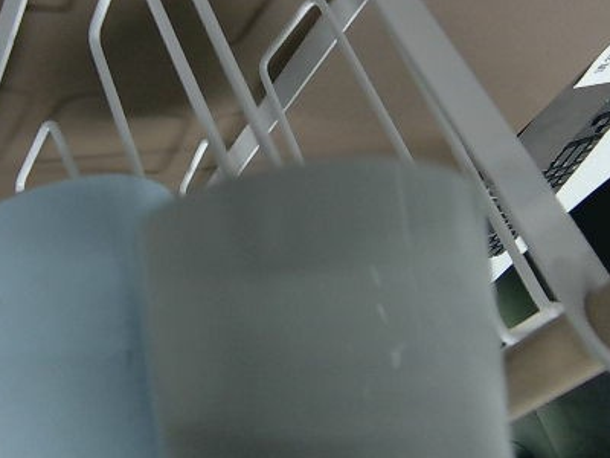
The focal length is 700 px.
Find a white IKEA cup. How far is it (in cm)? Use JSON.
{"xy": [327, 370], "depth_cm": 10.3}
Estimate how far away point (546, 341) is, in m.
0.14
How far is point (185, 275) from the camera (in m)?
0.12
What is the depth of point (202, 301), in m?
0.11
